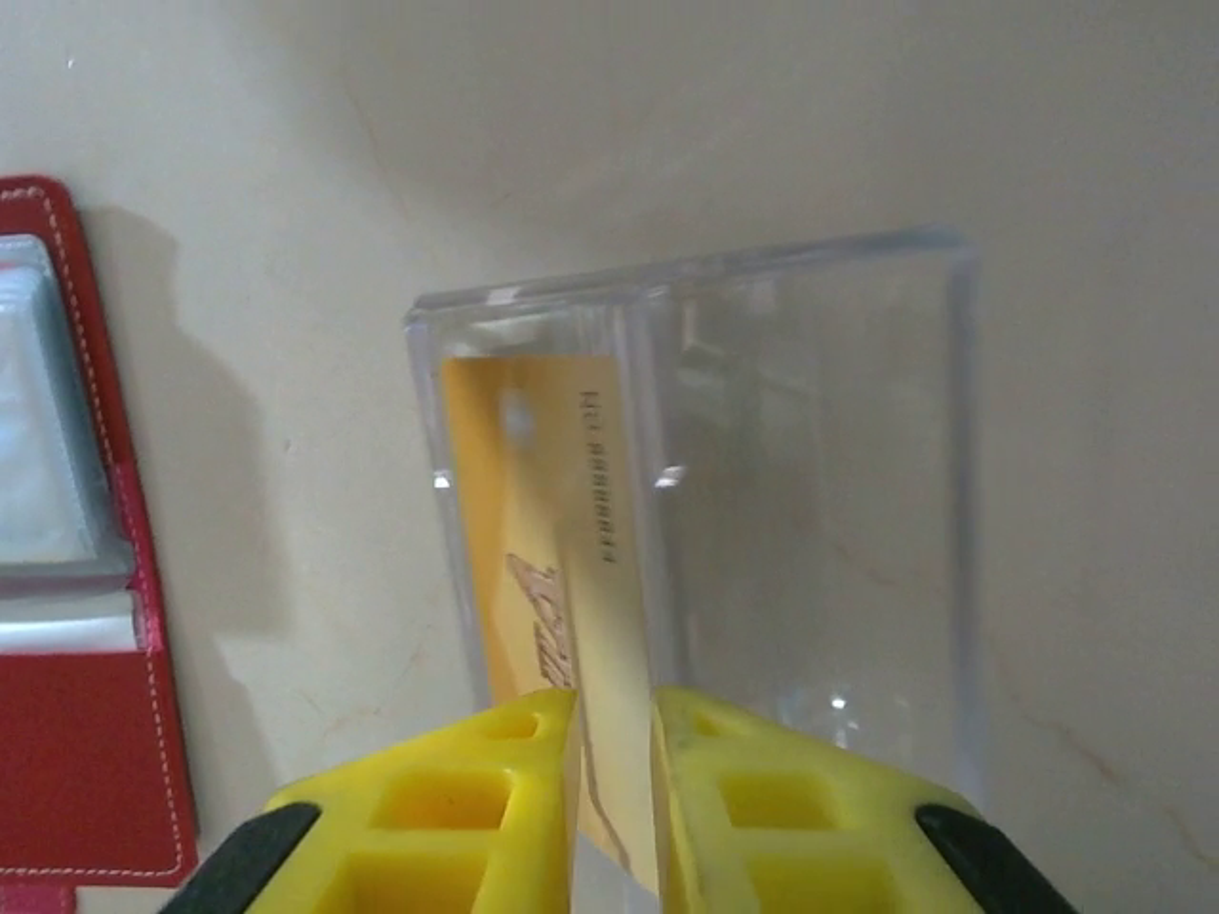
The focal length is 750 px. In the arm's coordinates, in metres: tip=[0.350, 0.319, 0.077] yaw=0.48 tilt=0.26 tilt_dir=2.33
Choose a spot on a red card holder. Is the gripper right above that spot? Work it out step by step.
Red card holder: at (96, 781)
Spot straight below the gripper: (635, 567)
Gap right in the picture ≈ -0.125 m
Gap up in the picture ≈ -0.058 m
Picture right, in the arm's axes = (cos(yaw), sin(yaw)) = (cos(0.48), sin(0.48)) = (0.887, 0.462)
Picture up, in the arm's axes = (-sin(yaw), cos(yaw)) = (-0.462, 0.887)
Move = gap right · picture right + gap up · picture up = -0.125 · (0.887, 0.462) + (-0.058) · (-0.462, 0.887) = (-0.084, -0.109) m
Target = tip + move = (0.350, 0.319) + (-0.084, -0.109) = (0.266, 0.210) m
Distance to move = √((-0.084)² + (-0.109)²) = 0.138 m
Lined up (within 0.02 m)? 0.138 ≥ 0.02, so no
